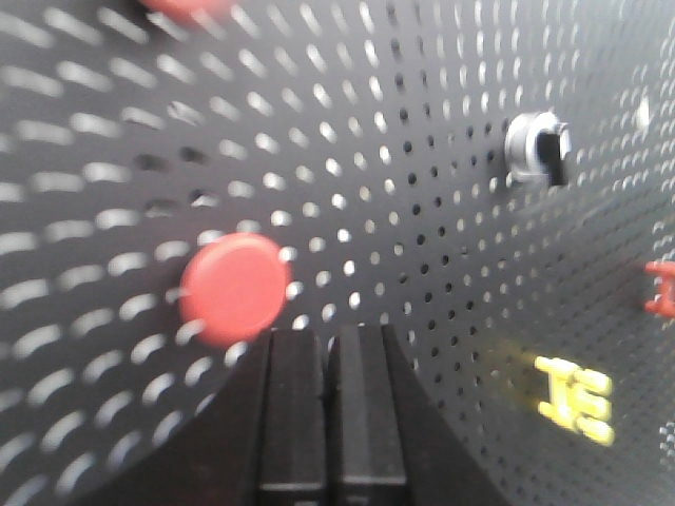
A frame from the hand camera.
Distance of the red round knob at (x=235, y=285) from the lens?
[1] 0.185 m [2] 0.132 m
1
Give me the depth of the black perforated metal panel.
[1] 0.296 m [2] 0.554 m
1
